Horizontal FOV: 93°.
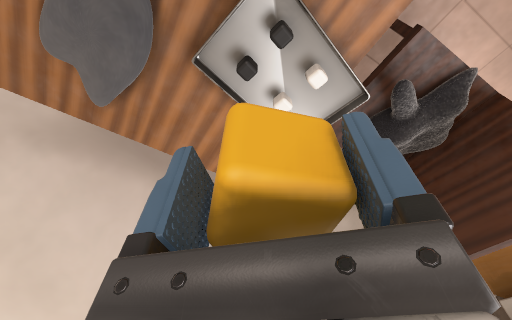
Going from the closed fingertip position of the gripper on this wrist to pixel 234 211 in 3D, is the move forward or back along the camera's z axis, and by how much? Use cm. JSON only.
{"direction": "back", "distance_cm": 4.0}

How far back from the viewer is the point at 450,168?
0.919 meters

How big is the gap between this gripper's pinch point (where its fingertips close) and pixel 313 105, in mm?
471

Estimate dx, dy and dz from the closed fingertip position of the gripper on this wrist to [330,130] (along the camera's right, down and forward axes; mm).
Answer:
(27, -13, -16)

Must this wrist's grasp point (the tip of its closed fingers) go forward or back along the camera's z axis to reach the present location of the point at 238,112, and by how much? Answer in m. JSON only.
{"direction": "back", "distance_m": 0.022}

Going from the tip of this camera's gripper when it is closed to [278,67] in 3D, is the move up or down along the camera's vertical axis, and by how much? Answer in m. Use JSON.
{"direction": "up", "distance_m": 0.192}

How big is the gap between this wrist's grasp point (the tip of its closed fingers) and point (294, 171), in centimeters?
4.4

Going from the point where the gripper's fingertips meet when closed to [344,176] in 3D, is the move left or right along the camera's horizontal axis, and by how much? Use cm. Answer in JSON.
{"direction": "right", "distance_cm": 2.5}

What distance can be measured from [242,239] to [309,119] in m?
0.063

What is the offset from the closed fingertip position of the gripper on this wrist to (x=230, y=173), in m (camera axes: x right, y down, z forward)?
(-0.017, 0.006, -0.048)

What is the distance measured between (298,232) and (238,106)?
0.062m

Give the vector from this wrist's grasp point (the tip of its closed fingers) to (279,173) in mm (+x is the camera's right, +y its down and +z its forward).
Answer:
(0, 6, -46)

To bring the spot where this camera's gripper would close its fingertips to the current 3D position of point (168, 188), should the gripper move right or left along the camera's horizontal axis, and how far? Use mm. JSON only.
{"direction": "left", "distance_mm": 45}

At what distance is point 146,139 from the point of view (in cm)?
64.9

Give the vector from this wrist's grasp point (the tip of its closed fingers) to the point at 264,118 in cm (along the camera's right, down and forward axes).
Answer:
(-0.4, -1.8, -2.3)

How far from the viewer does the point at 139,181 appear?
103.4 centimetres

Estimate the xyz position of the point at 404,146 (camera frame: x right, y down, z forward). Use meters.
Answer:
(0.582, -0.053, 0.954)

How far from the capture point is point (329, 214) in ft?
0.301

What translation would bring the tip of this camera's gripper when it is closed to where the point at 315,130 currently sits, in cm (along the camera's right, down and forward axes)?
(1.9, -1.2, -2.0)

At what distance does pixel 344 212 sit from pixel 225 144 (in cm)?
5.2
